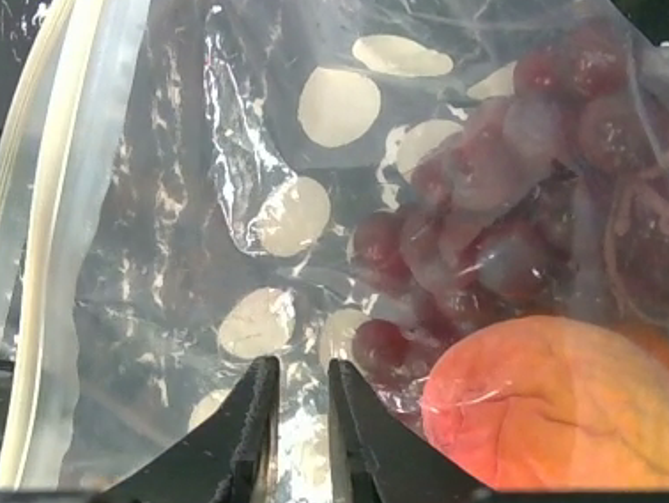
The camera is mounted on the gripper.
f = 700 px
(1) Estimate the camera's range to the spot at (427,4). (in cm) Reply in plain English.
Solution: The estimated depth of the spot at (427,4) from the camera is 29.3 cm.
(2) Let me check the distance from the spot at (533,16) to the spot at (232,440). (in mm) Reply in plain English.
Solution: The spot at (232,440) lies at a distance from the spot at (533,16) of about 223 mm.
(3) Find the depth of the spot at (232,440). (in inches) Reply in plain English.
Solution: The depth of the spot at (232,440) is 3.8 in.
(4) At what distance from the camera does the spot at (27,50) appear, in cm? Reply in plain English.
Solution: The camera sees the spot at (27,50) at a depth of 48.8 cm.
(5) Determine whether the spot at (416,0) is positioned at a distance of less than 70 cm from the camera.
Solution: yes
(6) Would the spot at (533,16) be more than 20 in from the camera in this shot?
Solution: no
